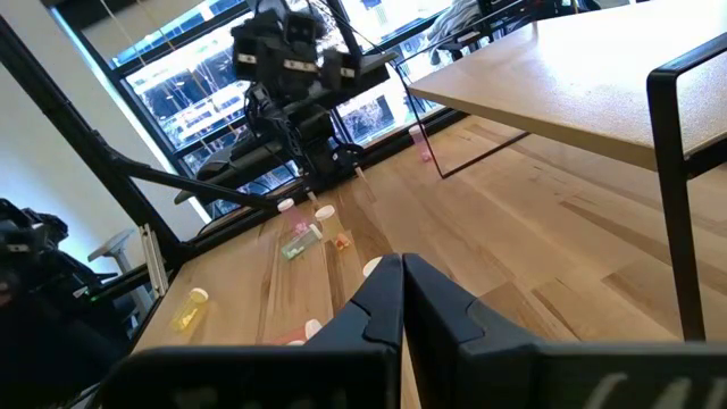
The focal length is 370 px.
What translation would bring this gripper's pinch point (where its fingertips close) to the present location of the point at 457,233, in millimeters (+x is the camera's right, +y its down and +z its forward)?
(87, 15, 312)

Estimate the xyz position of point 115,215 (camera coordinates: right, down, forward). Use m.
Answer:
(-1.987, 0.084, 2.830)

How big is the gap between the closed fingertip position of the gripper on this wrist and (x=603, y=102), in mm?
169

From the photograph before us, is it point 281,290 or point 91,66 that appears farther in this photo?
point 91,66

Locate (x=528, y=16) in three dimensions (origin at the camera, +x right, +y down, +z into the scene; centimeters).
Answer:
(101.1, -121.0, 235.2)

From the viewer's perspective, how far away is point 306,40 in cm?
56.9

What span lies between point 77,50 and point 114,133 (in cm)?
69.1

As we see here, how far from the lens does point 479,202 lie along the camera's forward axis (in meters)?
0.458

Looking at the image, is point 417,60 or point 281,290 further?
point 417,60

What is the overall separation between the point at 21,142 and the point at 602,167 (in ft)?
11.138

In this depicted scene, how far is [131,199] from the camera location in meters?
0.694

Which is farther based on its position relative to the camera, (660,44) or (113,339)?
(113,339)

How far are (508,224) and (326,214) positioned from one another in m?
0.305

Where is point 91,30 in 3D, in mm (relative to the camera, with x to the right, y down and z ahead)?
(-2332, -1451, 3031)

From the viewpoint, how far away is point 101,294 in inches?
30.40

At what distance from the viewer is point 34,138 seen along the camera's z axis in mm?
2546

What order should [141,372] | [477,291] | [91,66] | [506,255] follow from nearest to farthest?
[141,372] → [477,291] → [506,255] → [91,66]

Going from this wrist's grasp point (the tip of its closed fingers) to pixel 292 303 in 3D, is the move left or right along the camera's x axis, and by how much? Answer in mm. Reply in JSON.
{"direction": "left", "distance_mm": 107}

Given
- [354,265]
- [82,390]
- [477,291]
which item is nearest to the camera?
[477,291]

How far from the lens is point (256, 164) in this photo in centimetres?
109.8

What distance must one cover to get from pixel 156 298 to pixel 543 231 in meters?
0.648

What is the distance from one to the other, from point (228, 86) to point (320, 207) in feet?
9.944

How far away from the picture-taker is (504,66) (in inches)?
14.14

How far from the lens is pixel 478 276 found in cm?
34.7

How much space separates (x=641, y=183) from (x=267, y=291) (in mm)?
453

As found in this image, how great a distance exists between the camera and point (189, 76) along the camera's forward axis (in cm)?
319.5

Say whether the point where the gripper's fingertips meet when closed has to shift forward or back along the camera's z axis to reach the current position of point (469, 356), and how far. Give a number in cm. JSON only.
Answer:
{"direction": "back", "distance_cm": 5.4}
